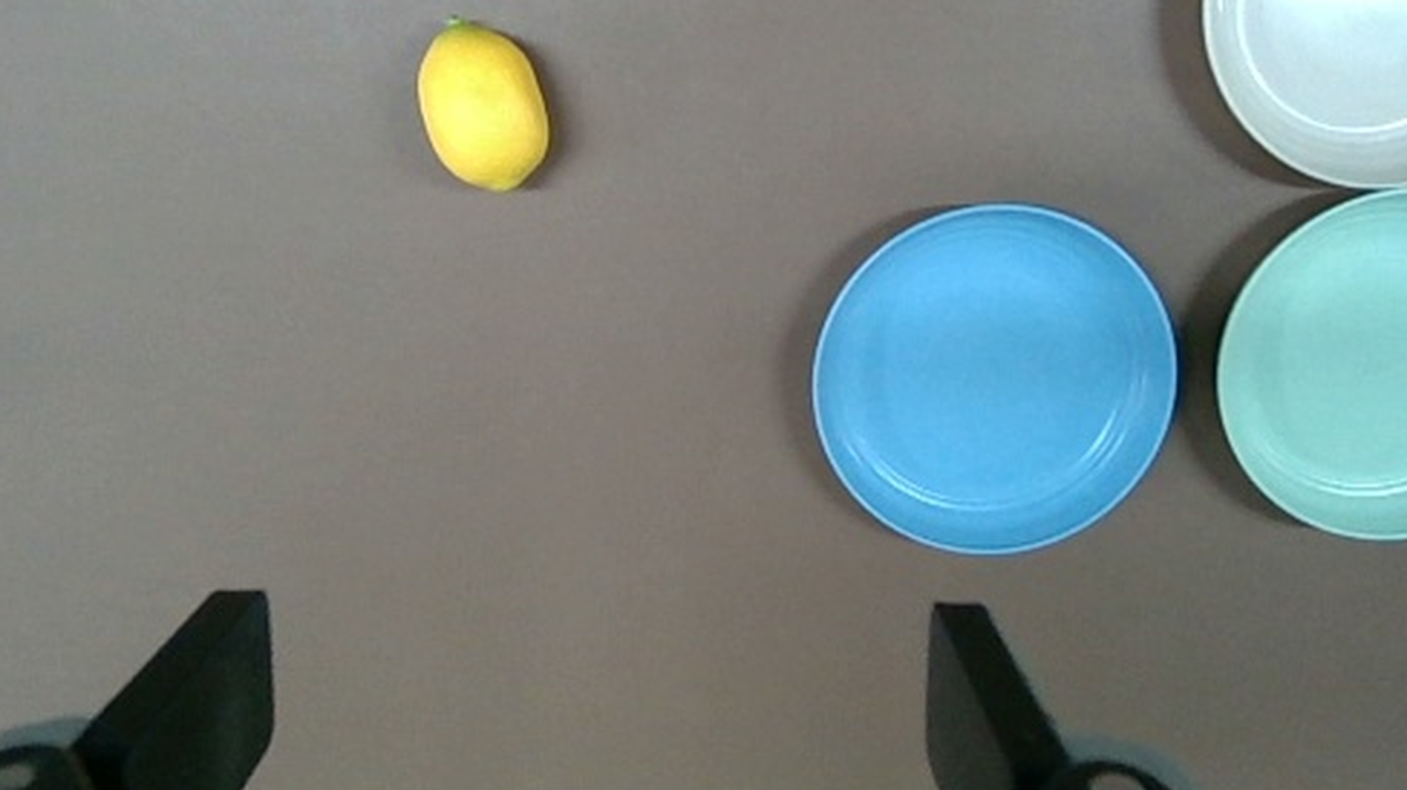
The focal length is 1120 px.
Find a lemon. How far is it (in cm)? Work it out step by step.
Pixel: (480, 93)
Edges: (457, 19), (506, 188)
Span in pixels = √((506 - 457)² + (188 - 19)²) = 176 px
Real span ≈ 9.1 cm
Distance = focal length · real span / span in pixels = 1120 · 9.1 / 176 = 57.9 cm
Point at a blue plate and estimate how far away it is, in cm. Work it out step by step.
Pixel: (993, 382)
Edges: (814, 379), (1174, 379)
Span in pixels = 1174 - 814 = 360 px
Real span ≈ 19.5 cm
Distance = focal length · real span / span in pixels = 1120 · 19.5 / 360 = 60.7 cm
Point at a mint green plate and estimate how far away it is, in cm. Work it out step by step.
Pixel: (1402, 350)
Edges: (1401, 191), (1401, 537)
Span in pixels = 537 - 191 = 346 px
Real span ≈ 19.5 cm
Distance = focal length · real span / span in pixels = 1120 · 19.5 / 346 = 63.1 cm
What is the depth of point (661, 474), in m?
0.65
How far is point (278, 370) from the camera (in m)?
0.65
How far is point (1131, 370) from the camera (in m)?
0.61
